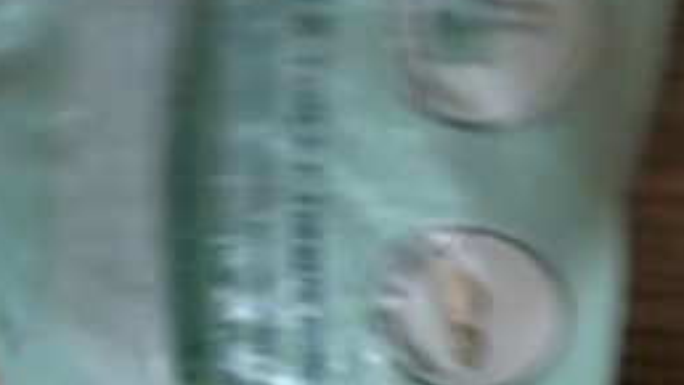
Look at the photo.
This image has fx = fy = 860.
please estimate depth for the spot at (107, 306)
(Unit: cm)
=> ~9.5 centimeters
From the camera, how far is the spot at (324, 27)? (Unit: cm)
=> ~7.5 centimeters
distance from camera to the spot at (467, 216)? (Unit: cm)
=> ~7.4 centimeters
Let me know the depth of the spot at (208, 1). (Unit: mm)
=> ~80 millimeters
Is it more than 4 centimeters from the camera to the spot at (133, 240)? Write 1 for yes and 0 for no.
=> 1
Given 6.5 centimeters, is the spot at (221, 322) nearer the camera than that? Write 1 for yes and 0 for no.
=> 0
